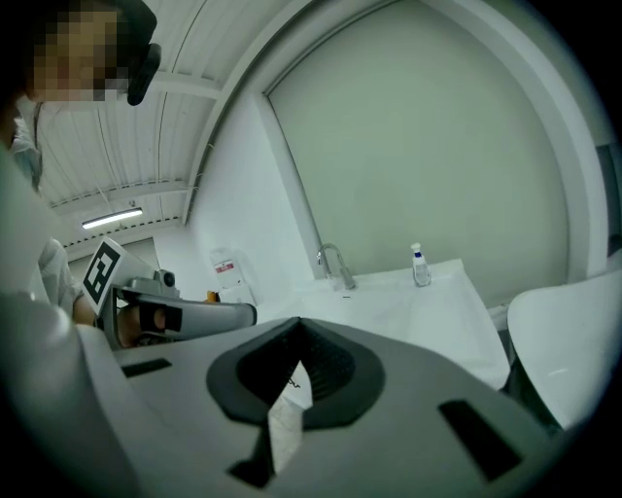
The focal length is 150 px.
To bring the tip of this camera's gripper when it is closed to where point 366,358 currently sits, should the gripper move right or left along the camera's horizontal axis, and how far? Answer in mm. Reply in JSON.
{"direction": "right", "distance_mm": 35}

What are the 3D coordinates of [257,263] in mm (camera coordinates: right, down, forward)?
(-452, 136, 1337)

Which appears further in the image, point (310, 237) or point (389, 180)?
point (310, 237)

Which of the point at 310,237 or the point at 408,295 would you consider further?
the point at 310,237

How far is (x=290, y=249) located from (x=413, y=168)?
0.86 metres

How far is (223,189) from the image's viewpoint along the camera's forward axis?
4.846 feet

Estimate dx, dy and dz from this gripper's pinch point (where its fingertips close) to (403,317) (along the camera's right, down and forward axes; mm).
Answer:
(318, 164, 280)

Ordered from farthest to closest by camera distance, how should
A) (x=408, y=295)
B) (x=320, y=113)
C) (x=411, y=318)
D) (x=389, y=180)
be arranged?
(x=320, y=113)
(x=389, y=180)
(x=408, y=295)
(x=411, y=318)

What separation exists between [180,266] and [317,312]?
371.2 centimetres

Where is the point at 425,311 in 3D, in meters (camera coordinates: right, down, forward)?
(0.361, 0.190, 0.349)

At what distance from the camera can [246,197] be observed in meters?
1.20

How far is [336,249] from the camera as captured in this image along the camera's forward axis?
681 millimetres

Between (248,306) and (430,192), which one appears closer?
(248,306)

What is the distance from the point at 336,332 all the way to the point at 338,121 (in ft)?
3.40

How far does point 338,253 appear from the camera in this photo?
0.68 metres

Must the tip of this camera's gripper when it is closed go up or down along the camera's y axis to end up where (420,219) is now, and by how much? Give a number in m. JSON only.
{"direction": "up", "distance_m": 0.195}

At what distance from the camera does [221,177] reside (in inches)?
57.52

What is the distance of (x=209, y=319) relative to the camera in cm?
9.3

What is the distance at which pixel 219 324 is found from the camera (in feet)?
0.31

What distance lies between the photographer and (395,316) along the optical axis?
41.7 centimetres

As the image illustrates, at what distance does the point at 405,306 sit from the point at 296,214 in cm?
76.1

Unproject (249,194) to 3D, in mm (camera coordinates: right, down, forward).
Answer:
(-476, -466, 1165)

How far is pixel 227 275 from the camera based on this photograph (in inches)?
58.07

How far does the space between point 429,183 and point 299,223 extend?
0.74 meters

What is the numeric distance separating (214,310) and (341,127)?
1.01m

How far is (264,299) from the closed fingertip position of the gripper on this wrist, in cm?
145.4

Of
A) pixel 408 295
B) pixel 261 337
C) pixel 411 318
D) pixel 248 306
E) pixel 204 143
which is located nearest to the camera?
pixel 261 337
